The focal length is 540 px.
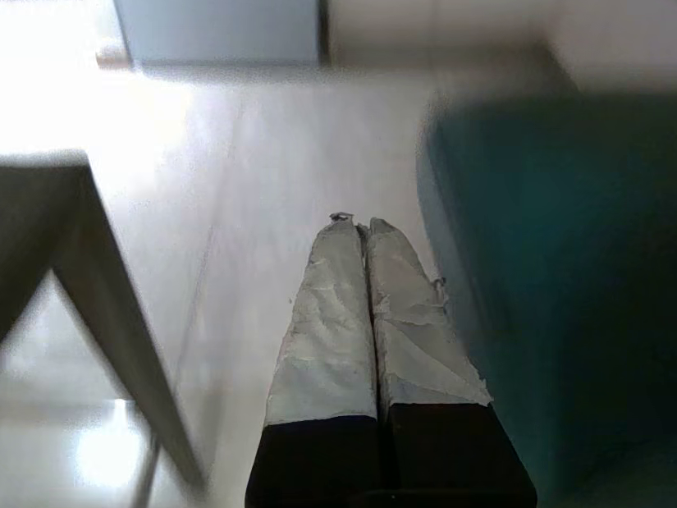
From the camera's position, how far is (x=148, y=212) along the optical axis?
1219 millimetres

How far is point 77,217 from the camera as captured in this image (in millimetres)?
341

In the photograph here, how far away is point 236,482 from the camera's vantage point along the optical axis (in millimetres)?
770

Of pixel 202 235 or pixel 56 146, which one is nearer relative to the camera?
pixel 202 235

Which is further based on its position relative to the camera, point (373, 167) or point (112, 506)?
point (373, 167)

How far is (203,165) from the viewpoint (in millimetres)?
1375

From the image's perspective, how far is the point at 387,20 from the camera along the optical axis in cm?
174.7

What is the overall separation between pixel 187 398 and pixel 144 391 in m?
0.36

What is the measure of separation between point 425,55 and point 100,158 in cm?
110.5

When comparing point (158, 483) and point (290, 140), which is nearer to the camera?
point (158, 483)

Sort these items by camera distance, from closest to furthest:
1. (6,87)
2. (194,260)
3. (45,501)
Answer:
(45,501)
(194,260)
(6,87)

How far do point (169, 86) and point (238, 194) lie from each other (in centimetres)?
64.1

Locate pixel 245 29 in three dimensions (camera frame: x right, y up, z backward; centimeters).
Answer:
(-29.3, 70.4, -166.8)

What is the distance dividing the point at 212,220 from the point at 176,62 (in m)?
0.82

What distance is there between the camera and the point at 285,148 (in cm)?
144.1

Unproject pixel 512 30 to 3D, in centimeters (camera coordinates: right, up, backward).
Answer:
(56.0, 72.1, -175.1)

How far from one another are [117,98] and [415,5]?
98.3 centimetres

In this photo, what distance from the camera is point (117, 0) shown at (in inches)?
63.68

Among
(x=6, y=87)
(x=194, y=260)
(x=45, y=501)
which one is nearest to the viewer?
(x=45, y=501)

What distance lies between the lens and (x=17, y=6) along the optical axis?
6.973 ft

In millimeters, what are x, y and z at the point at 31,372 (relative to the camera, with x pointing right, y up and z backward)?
(-527, -203, -878)

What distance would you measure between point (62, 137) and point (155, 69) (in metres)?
0.47

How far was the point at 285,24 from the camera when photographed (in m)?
1.65
